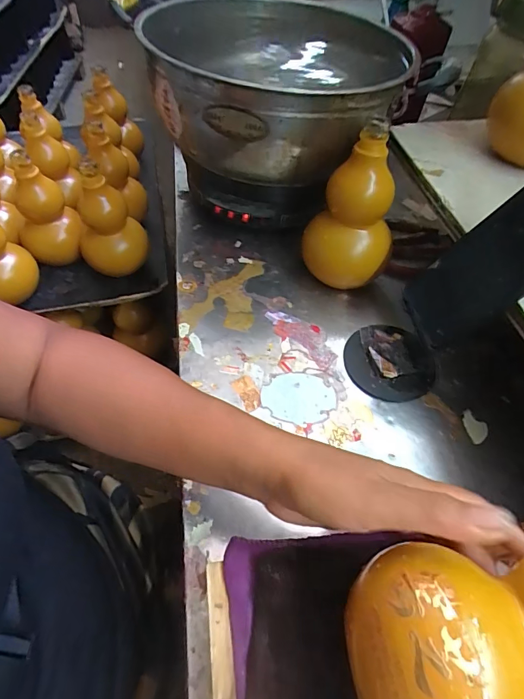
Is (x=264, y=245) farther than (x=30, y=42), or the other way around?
(x=30, y=42)

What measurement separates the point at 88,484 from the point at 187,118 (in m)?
0.393

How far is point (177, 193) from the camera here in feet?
1.919

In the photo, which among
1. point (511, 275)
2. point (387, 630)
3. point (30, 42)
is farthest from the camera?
point (30, 42)

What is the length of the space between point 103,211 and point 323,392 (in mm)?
398

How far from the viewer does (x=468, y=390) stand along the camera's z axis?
1.392ft

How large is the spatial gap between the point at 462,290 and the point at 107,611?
376 millimetres

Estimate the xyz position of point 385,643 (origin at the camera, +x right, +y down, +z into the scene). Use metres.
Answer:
(0.054, 0.129, 0.187)

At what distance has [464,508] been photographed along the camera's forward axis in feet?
0.654

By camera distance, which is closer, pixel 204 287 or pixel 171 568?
pixel 171 568

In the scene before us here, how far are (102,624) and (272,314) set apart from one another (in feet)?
1.034

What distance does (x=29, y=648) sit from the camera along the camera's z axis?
25.6cm

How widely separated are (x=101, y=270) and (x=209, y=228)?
21.0 centimetres

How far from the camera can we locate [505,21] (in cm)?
53.8

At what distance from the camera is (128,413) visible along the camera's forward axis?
0.290 meters

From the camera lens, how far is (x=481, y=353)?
0.442m

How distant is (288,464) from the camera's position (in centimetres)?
23.5

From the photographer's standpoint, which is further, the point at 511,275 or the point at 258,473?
the point at 511,275

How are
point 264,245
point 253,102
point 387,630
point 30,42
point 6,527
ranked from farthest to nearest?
point 30,42, point 264,245, point 253,102, point 6,527, point 387,630

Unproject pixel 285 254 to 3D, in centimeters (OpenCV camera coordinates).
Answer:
(3.1, -12.5, 54.8)

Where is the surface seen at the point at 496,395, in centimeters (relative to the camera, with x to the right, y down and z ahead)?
(23.5, 4.5, 42.5)

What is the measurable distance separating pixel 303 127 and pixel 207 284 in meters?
0.194

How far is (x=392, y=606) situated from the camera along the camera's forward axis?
0.193 metres
